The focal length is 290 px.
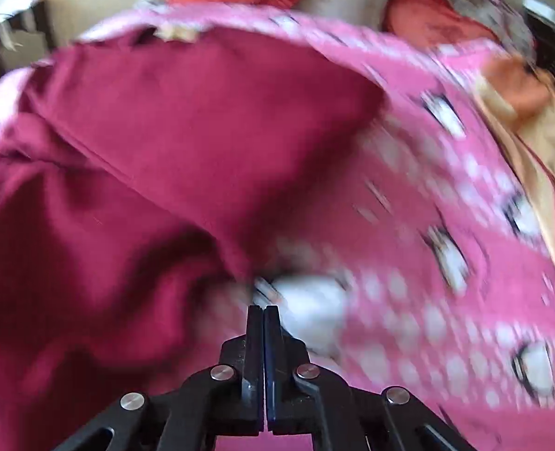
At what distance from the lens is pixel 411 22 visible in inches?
22.09

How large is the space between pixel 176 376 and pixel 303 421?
8.1cm

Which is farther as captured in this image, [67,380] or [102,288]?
[102,288]

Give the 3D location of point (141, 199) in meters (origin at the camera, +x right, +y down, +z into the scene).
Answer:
(-0.083, -0.017, 0.161)

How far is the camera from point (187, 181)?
5.65 inches

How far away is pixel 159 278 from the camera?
0.427ft

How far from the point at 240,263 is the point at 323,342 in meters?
0.058

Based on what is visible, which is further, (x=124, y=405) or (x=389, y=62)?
(x=389, y=62)

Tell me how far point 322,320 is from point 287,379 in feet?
0.225

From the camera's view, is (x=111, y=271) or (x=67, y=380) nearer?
(x=67, y=380)

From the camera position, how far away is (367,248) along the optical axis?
0.158 metres

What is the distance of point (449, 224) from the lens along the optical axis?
0.609ft

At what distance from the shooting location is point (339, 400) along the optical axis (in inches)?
2.51

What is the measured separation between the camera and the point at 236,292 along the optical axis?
0.145 m

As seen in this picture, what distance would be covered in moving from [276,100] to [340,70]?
56 mm

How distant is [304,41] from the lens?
238mm

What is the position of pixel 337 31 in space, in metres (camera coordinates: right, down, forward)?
(0.080, -0.244, 0.296)

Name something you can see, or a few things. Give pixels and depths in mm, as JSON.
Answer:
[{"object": "small tan label", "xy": [175, 35], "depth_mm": 245}]
